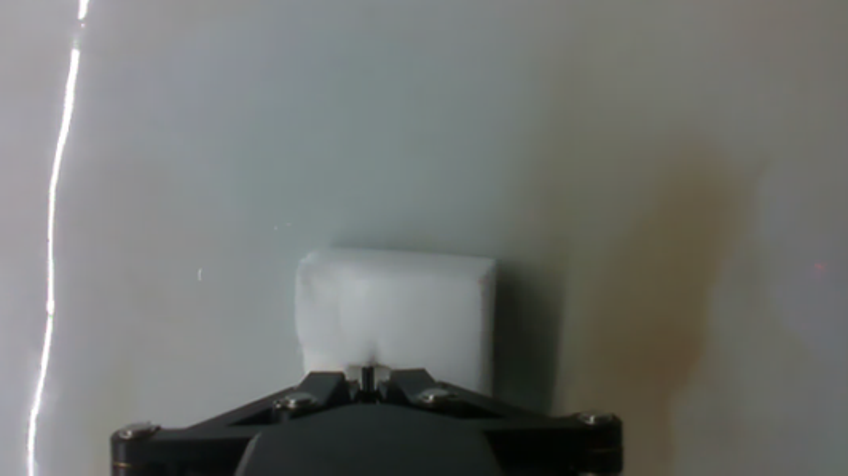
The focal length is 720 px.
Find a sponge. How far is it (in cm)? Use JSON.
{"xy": [394, 306], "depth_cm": 23.8}
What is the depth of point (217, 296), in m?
0.286
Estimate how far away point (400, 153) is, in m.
0.274
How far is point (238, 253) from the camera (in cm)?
28.5
